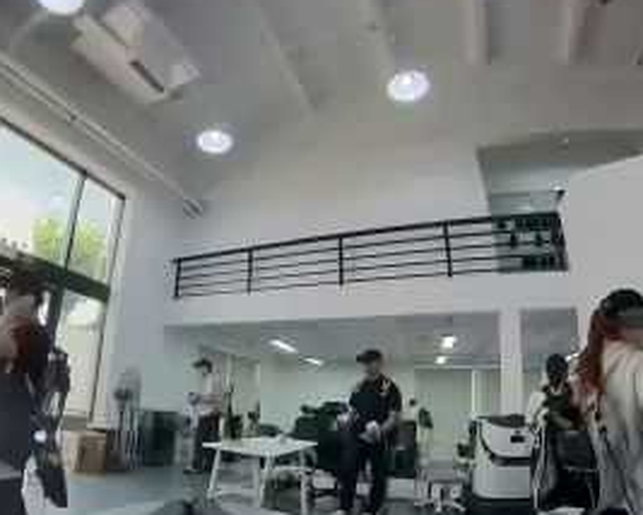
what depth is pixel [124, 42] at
Somewhere near 3684 mm.
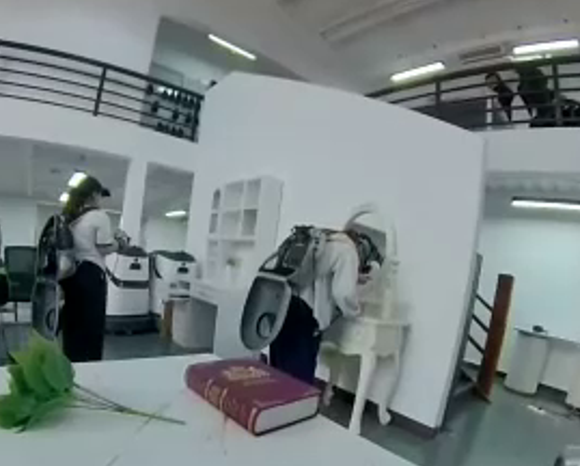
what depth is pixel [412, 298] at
Somewhere near 2351 mm.
